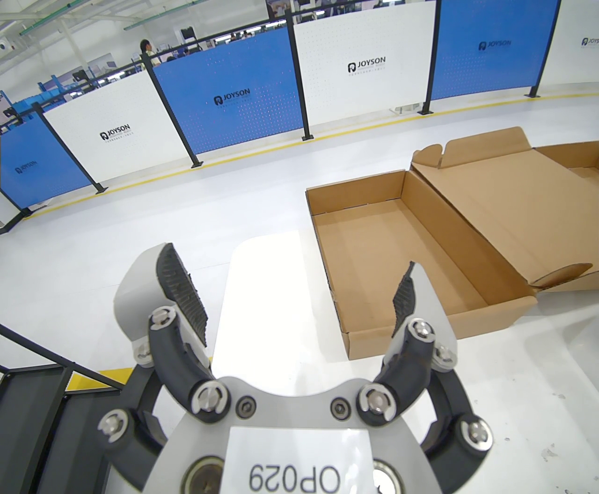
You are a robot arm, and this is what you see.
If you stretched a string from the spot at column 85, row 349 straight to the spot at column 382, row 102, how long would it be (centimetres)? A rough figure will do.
350
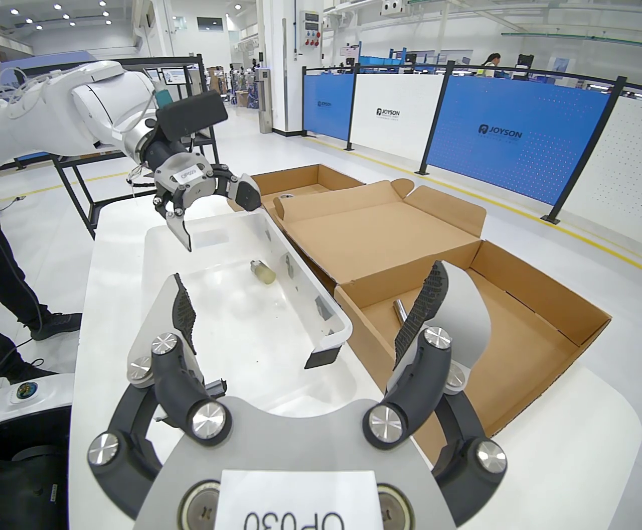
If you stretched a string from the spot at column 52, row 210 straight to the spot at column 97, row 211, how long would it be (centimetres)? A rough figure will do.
153
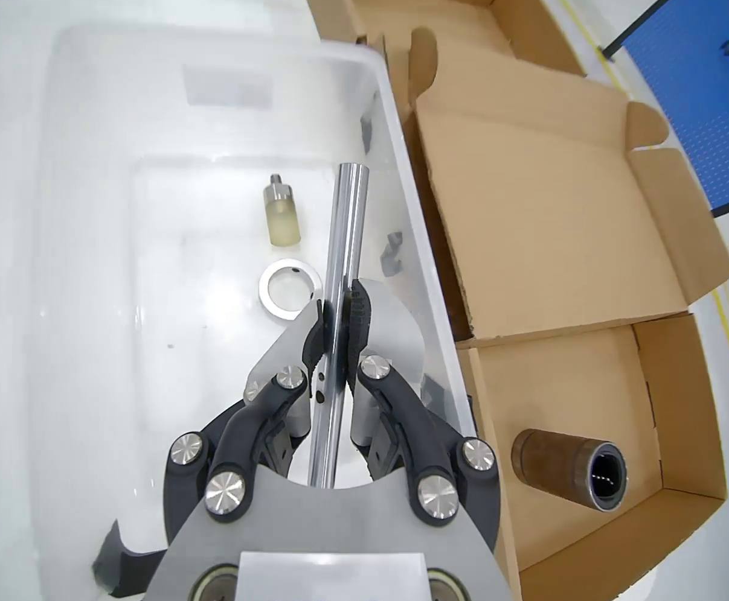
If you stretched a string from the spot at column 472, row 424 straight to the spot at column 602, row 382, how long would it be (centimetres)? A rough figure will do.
27
